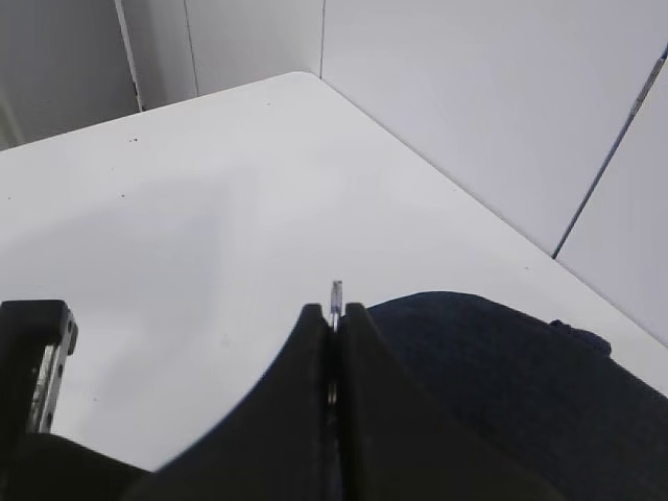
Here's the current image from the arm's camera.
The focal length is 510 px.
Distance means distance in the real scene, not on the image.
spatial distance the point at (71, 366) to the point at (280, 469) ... 16.2 inches
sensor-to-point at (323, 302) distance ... 18.5 inches
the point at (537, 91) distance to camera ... 18.9 inches
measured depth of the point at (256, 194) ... 22.8 inches
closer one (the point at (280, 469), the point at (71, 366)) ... the point at (280, 469)
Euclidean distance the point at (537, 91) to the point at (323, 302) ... 11.0 inches
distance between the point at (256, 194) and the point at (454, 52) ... 10.4 inches
